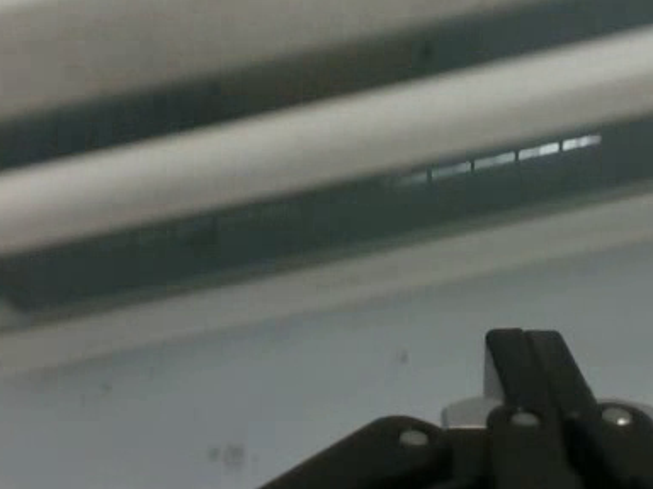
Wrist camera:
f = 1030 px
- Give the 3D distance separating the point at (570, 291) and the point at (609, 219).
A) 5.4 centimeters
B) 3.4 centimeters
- A)
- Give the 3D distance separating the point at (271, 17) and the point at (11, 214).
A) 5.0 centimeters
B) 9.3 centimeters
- B)
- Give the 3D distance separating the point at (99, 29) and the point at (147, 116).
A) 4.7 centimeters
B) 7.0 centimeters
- A)
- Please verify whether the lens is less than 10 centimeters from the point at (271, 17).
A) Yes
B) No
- B)
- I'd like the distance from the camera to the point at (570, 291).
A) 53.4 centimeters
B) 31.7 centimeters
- A)
